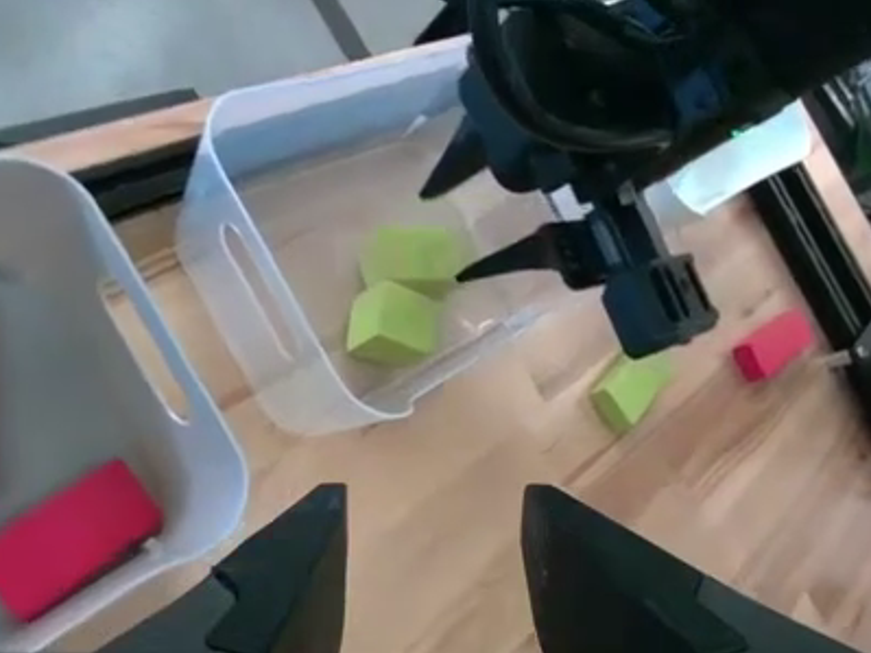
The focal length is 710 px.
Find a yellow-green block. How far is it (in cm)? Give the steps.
Pixel: (394, 315)
Edge pixels: (351, 320), (438, 327)
Size in pixels = sqrt((438 - 351)^2 + (327 - 320)^2) = 87 px
Actual size: about 4.2 cm
Distance from the camera = focal length * actual size / size in pixels = 710 * 4.2 / 87 = 34.3 cm
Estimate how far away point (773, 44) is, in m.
0.22
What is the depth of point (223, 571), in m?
0.07
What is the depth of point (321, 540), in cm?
8.3
